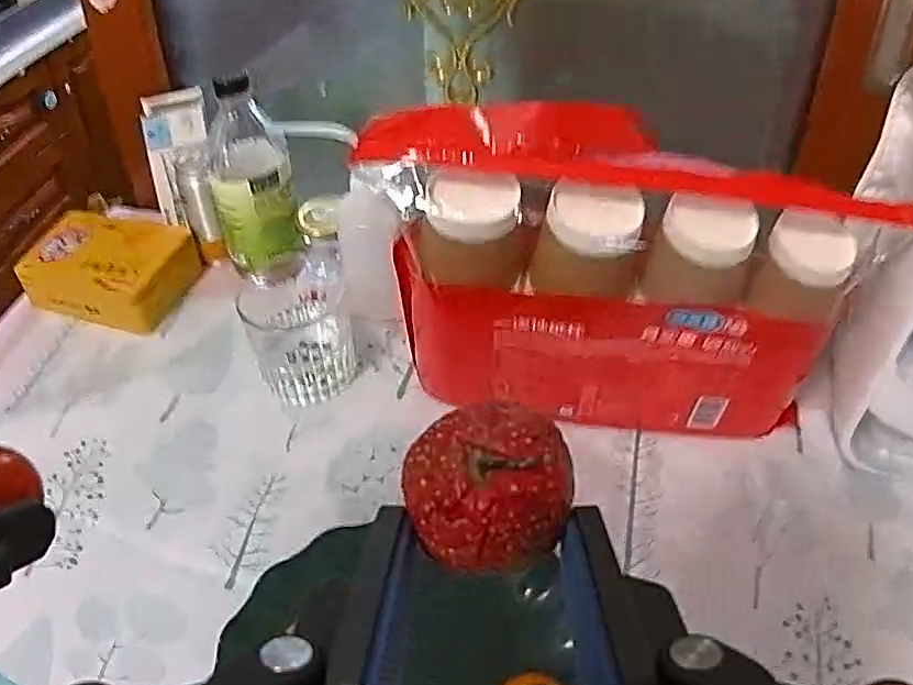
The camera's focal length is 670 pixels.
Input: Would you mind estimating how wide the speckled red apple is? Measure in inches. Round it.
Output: 1 inch
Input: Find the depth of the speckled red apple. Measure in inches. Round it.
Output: 4 inches
